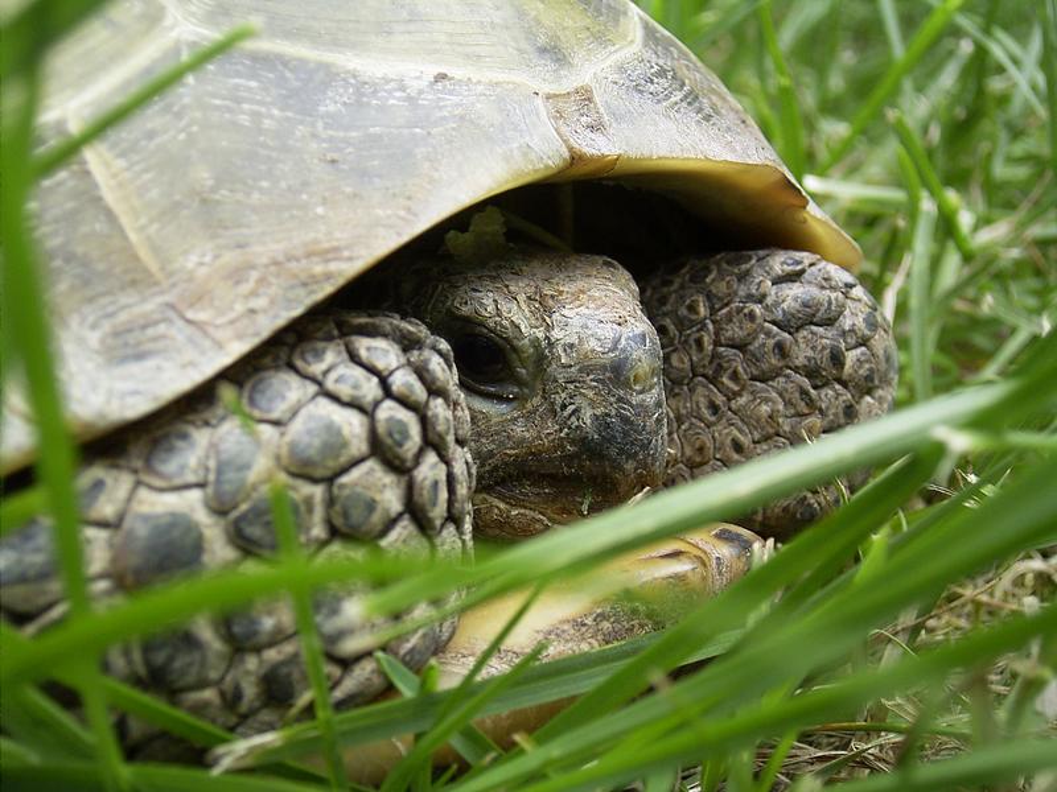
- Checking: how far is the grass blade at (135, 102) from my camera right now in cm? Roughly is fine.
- 12 cm
